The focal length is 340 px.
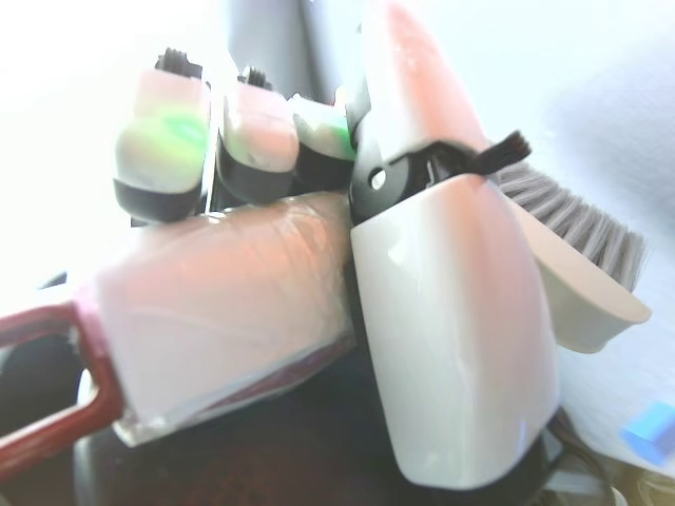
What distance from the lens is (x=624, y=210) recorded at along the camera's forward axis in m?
0.201

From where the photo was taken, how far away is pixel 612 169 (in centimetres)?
19.5

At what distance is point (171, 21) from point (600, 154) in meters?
0.434

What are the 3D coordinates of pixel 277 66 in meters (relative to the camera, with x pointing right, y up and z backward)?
(-0.087, 0.269, -0.451)

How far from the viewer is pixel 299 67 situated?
474 millimetres

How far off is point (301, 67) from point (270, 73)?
0.051 metres

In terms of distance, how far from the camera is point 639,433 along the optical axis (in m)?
0.236

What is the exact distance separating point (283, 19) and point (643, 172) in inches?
16.80

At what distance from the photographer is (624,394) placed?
0.941 feet

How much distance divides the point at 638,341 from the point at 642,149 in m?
0.153

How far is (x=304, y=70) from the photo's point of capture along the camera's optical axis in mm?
481

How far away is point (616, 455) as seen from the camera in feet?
1.137

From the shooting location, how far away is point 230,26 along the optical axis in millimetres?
389

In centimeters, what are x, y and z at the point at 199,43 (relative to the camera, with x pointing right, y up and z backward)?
(-16.7, 25.9, -38.4)

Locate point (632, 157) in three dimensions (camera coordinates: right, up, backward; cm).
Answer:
(16.3, 5.9, -18.0)

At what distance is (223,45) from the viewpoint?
398 millimetres
